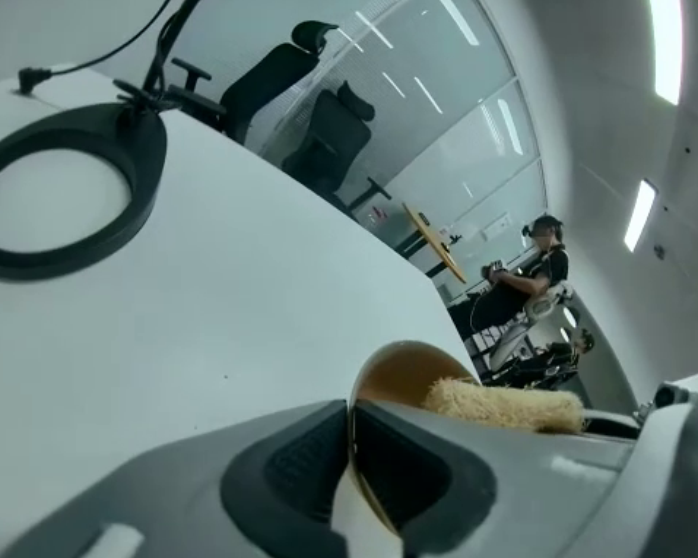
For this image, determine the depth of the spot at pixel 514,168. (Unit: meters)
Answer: around 2.07 m
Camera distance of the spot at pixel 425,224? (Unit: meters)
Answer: around 2.14 m
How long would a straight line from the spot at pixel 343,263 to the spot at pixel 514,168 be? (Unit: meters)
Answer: around 2.90 m
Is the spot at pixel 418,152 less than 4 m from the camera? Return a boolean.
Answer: true
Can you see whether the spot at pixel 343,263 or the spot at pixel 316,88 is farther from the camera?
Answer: the spot at pixel 316,88
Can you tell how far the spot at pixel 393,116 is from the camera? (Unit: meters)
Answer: around 1.57 m
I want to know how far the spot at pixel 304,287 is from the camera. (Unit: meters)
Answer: around 0.21 m
